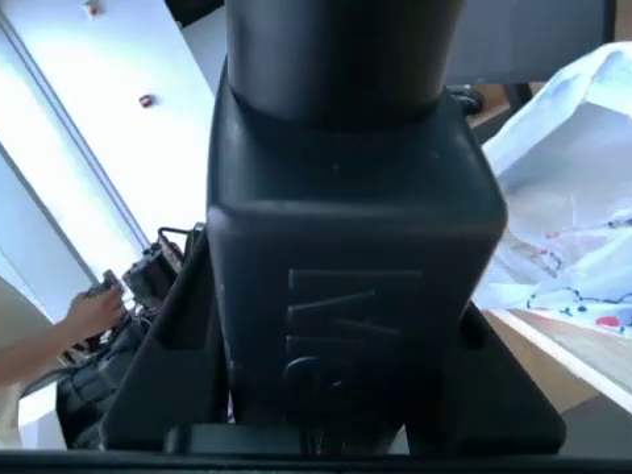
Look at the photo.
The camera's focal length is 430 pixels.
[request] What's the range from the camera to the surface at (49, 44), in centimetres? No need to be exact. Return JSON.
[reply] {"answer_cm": 263}
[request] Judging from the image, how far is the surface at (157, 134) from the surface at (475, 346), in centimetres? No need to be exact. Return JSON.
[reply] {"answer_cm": 315}
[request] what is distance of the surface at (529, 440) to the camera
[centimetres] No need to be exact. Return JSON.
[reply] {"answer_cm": 7}
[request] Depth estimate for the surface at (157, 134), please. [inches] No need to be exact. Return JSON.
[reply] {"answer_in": 115}
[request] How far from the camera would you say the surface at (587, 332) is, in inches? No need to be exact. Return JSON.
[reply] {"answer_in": 13}
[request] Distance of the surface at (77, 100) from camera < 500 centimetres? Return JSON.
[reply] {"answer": true}
